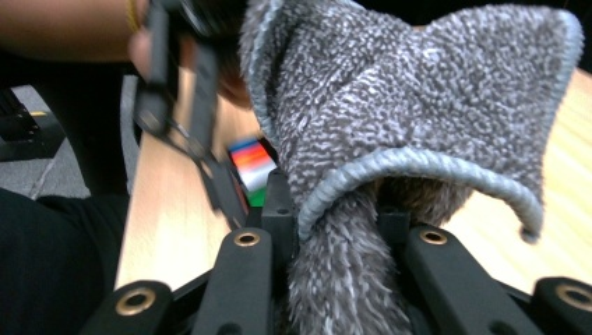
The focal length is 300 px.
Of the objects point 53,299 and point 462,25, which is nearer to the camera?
point 462,25

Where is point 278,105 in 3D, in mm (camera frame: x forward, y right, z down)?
(86, -5, -17)

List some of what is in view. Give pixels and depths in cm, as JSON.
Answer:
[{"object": "grey towel", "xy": [420, 105], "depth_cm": 6.7}]

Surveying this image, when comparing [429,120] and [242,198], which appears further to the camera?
[242,198]

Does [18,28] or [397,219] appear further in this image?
[18,28]

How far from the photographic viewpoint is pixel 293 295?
0.231 ft

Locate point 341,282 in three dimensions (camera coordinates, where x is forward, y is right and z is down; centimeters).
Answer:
(6.4, 1.0, 2.4)

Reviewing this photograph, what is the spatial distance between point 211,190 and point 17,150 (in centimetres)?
140.2

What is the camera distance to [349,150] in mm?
67

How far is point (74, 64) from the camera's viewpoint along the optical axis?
1.073 ft

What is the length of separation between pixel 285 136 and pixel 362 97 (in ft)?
0.080

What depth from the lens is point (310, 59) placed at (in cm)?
7.8

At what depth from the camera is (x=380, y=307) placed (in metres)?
0.061

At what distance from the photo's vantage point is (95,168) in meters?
0.436

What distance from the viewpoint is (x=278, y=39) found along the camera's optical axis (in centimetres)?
7.9

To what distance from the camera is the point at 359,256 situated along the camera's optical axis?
6.7 centimetres
